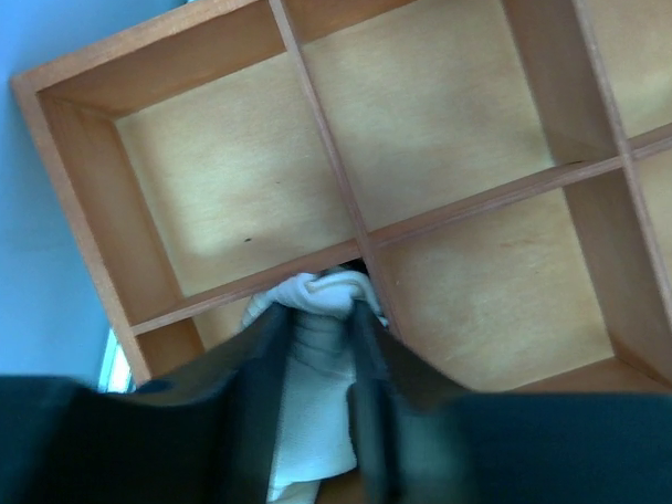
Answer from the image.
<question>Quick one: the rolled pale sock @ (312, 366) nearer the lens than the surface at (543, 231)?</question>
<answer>yep</answer>
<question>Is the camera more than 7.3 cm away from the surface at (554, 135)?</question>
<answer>yep</answer>
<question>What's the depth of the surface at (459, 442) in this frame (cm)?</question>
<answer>approximately 4.2 cm</answer>
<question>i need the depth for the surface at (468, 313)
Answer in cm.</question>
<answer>approximately 18.6 cm</answer>
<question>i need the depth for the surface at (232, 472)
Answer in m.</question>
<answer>approximately 0.086 m</answer>
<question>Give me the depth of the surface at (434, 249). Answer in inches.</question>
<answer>approximately 7.2 in</answer>
